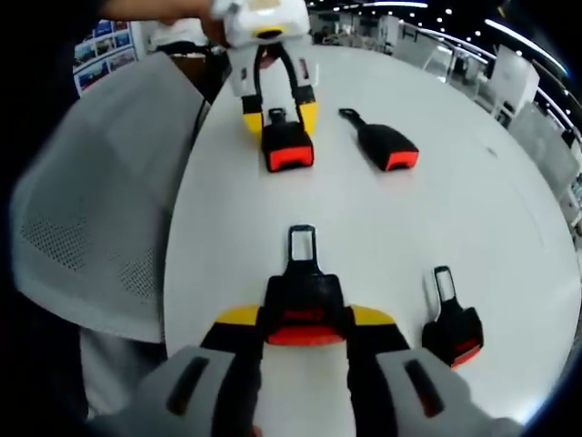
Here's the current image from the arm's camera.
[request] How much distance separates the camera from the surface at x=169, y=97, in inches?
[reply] 8.6 inches
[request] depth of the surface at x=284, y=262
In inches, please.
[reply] 5.7 inches
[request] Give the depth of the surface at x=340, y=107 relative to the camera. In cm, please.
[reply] 28.5 centimetres
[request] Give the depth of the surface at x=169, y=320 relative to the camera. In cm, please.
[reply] 11.7 centimetres
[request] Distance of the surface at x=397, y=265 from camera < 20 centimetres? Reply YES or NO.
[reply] YES
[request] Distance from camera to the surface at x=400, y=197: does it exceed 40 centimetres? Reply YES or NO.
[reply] NO
